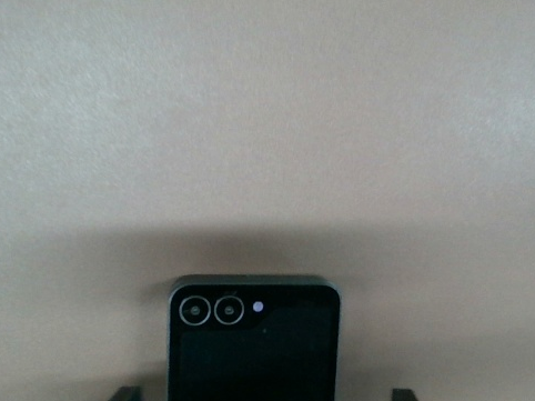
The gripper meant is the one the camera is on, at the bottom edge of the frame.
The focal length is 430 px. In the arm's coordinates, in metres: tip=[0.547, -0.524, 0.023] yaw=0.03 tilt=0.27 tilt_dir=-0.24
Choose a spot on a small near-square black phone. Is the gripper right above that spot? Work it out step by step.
Small near-square black phone: pixel (252, 381)
Going straight down, the gripper lands at: (263, 387)
Gap right in the image ≈ -0.004 m
Gap up in the image ≈ 0.004 m
Image right, in the arm's axes = (cos(yaw), sin(yaw)) = (cos(0.03), sin(0.03)) = (1.000, 0.030)
Image up, in the arm's axes = (-sin(yaw), cos(yaw)) = (-0.030, 1.000)
Move = gap right · image right + gap up · image up = -0.004 · (1.000, 0.030) + 0.004 · (-0.030, 1.000) = (-0.004, 0.004) m
Target = tip + move = (0.547, -0.524) + (-0.004, 0.004) = (0.543, -0.520) m
Length of the move = √((-0.004)² + 0.004²) = 0.006 m
Lined up (within 0.02 m)? 0.006 < 0.02, so yes
